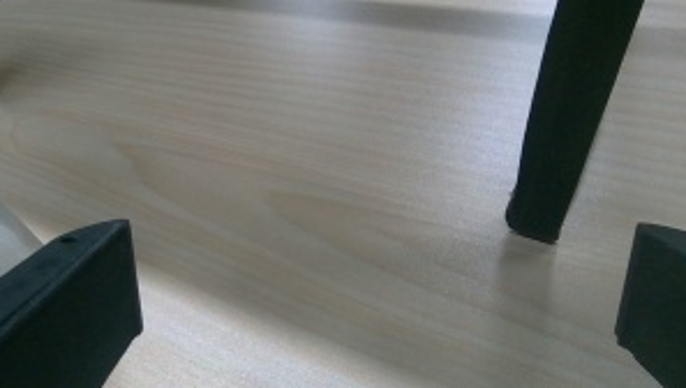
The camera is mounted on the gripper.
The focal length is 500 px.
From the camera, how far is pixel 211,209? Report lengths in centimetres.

17.3 centimetres.

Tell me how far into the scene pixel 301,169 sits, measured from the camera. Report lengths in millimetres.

184 millimetres.

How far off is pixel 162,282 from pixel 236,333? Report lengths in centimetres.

3.2 centimetres.

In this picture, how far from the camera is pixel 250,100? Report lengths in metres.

0.222 metres.

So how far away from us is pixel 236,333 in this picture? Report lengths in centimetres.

13.1 centimetres.

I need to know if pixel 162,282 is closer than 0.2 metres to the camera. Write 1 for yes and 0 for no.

1

